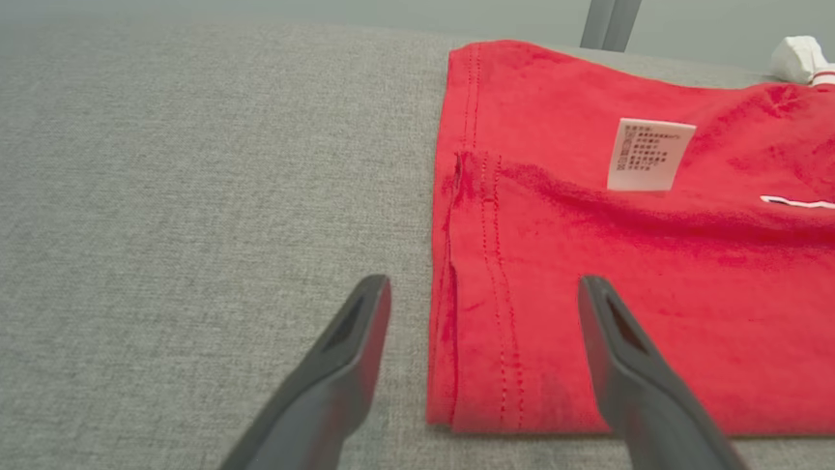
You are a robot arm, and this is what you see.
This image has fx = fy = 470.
Find the true width of the small white label.

26 mm

What distance is the small white label from the camera at?
(A) 299 mm
(B) 176 mm

B

